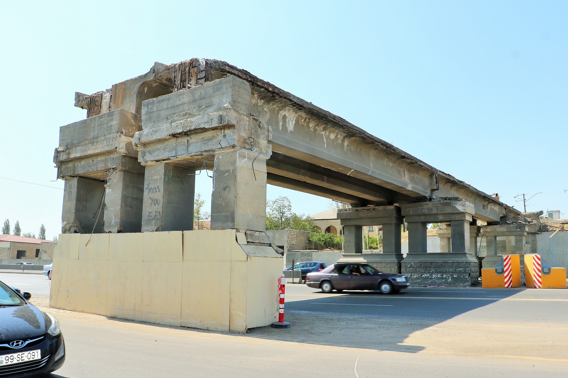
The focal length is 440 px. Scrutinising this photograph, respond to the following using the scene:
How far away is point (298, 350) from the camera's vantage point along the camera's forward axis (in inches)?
301

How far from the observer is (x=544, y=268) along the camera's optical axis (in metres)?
23.3

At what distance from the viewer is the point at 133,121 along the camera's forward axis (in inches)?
537

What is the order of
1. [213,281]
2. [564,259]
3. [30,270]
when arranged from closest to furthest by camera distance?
[213,281] → [564,259] → [30,270]

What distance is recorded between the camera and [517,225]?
119 feet

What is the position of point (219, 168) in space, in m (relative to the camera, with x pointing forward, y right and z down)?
(10.67, -1.57, -0.50)

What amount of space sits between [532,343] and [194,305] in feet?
23.1

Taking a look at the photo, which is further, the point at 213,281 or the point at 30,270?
the point at 30,270

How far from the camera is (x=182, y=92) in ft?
37.9

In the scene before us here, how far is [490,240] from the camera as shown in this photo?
3769 centimetres

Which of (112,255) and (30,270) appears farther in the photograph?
(30,270)

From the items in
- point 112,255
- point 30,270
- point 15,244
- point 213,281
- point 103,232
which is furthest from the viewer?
point 15,244

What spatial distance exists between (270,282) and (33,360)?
5.82 m

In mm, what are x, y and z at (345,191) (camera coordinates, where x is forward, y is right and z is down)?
(23201, 3269, 105)

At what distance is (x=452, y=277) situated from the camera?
24.5 meters

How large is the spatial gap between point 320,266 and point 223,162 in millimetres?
24684

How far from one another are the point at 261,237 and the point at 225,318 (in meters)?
2.09

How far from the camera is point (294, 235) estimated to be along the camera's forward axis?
4984 cm

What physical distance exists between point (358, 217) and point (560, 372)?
21859 millimetres

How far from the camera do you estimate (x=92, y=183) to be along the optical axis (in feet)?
50.6

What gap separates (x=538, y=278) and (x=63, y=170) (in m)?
23.3

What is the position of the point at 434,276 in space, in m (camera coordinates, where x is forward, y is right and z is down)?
(25.08, 8.63, 4.99)

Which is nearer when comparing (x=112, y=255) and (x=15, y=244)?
(x=112, y=255)
